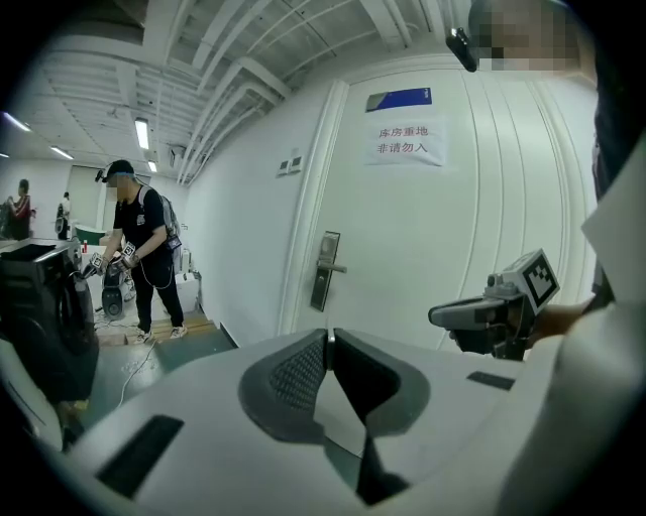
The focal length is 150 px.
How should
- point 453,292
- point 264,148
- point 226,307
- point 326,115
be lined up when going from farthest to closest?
point 226,307
point 264,148
point 326,115
point 453,292

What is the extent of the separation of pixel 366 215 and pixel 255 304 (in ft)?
2.79

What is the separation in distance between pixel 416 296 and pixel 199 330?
6.458 feet

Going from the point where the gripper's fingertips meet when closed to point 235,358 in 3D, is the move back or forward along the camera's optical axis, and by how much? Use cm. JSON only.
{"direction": "back", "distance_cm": 5.2}

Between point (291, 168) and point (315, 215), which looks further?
point (291, 168)

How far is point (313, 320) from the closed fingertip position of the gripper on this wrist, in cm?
57.4

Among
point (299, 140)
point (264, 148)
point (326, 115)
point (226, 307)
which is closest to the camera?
point (326, 115)

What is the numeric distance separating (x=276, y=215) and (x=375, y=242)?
0.60 m

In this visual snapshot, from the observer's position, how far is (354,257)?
0.55 metres

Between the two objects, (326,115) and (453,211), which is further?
(326,115)

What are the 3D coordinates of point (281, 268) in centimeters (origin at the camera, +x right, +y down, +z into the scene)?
(-23.4, 6.0, 78.5)

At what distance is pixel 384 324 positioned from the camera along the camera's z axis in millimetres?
470

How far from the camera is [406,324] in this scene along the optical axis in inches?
16.97

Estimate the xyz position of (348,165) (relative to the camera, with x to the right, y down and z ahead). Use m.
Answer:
(0.097, -0.385, 0.580)

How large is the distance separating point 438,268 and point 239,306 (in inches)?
49.20

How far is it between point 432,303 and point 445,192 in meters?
0.35

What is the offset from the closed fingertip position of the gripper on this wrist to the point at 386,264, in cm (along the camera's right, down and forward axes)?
(19.1, -2.9, 37.1)

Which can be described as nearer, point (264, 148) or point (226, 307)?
point (264, 148)

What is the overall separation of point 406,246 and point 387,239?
6.7 centimetres

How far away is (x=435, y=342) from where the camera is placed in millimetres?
375

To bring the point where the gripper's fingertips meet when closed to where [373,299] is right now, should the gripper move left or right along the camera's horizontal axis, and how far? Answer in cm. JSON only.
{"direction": "right", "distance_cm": 15.7}

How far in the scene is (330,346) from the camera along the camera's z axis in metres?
0.09

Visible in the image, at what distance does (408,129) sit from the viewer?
438 mm

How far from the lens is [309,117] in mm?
772

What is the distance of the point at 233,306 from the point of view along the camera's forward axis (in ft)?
3.69

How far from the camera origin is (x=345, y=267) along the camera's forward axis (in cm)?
56.3

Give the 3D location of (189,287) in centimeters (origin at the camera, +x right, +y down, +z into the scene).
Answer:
(-196.3, 44.1, 174.6)
